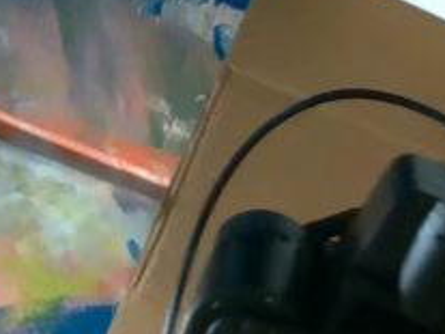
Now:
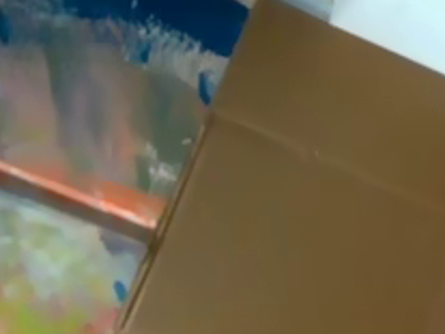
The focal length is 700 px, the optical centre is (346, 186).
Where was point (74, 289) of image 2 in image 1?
[87, 247]
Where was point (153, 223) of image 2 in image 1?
[166, 180]
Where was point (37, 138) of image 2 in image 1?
[48, 93]
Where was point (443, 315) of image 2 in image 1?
out of view
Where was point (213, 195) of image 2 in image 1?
[228, 153]
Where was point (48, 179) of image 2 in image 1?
[60, 135]
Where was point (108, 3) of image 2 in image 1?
out of view
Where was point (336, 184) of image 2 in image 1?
[354, 143]
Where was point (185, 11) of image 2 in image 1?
out of view
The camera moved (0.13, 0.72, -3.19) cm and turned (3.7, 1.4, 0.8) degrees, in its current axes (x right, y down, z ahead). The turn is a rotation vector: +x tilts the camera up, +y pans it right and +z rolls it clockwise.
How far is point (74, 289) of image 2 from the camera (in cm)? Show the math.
Match in image 1: (87, 247)
Lens distortion: small
Corrected for the turn = (87, 247) rotated by (-3.7, -1.4, -0.8) degrees = (66, 297)
Disparity in x = 66 - 74 = -8 px, too small to triangulate
Estimated depth ≈ 113.0 cm
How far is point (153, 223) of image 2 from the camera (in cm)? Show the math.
Match in image 1: (166, 180)
Lens distortion: small
Corrected for the turn = (166, 180) rotated by (-3.7, -1.4, -0.8) degrees = (148, 228)
Disparity in x = 148 - 153 = -5 px, too small to triangulate
Estimated depth ≈ 114.8 cm
